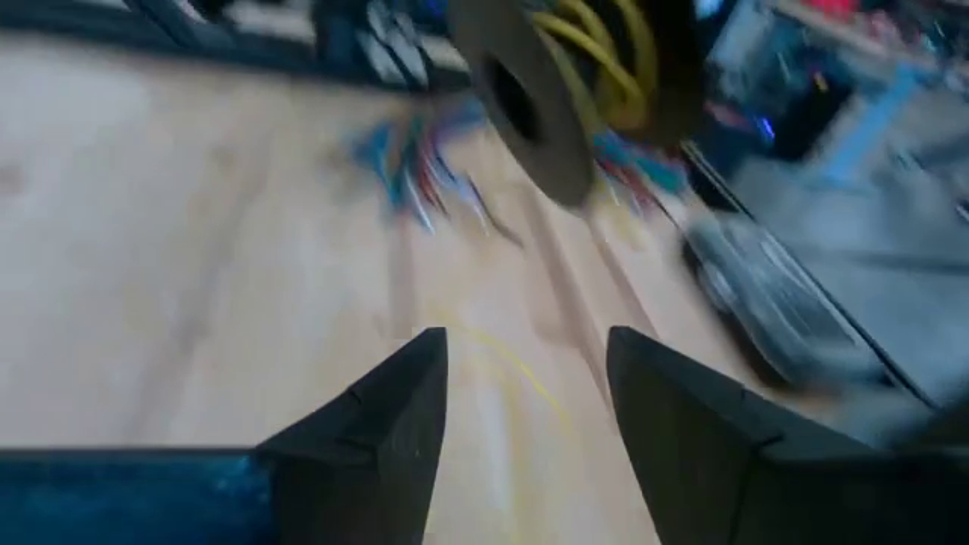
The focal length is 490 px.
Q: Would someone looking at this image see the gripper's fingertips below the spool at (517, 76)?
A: yes
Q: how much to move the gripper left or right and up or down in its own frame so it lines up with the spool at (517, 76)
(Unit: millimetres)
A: left by 2mm, up by 57mm
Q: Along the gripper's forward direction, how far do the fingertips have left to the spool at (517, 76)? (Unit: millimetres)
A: 34mm
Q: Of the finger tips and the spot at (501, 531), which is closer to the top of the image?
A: the finger tips
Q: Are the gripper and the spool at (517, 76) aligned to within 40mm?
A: no
